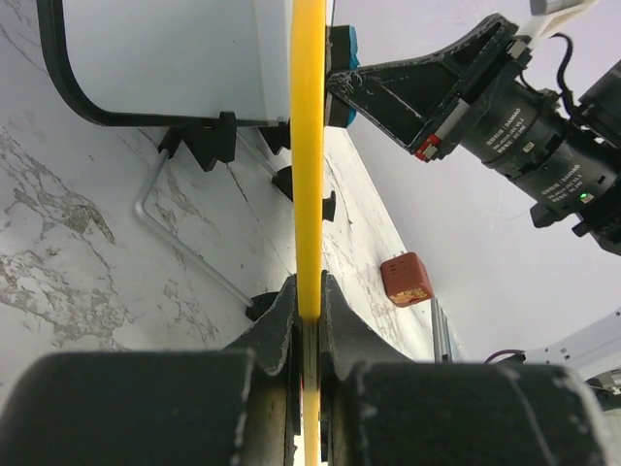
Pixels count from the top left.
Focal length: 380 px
- How far away from the viewer does the bent metal rod at pixel (184, 248) sit? Roughly is fine. Use a full sentence.
- The distance from the camera to the bent metal rod at pixel (184, 248) is 219 mm.
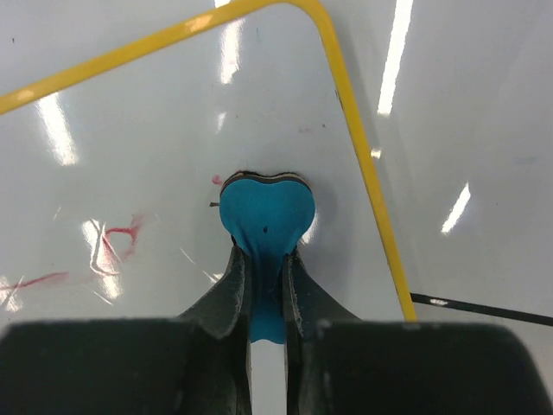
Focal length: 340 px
- How far away from the viewer does the blue eraser at pixel (263, 218) sit? Roughly is fine. Use a full sentence.
- The distance from the camera to the blue eraser at pixel (263, 218) is 127 mm.
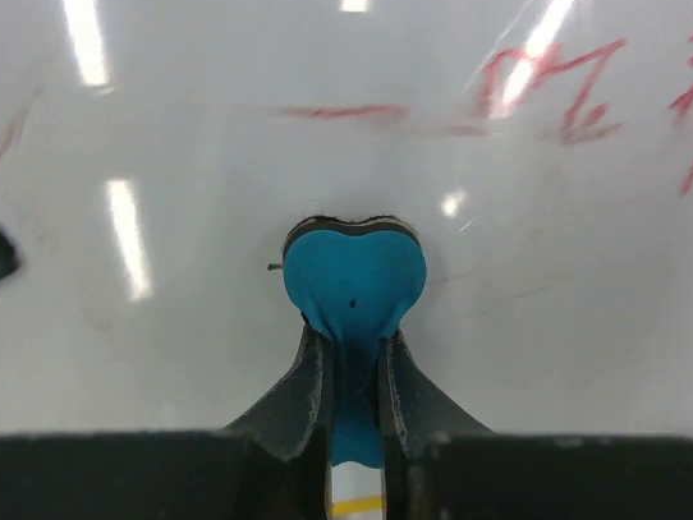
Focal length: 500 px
- How far away from the viewer does the spot at pixel (673, 8) sit? Roughly is fine. Use a full sentence.
- The distance from the camera to the spot at pixel (673, 8) is 126 mm.
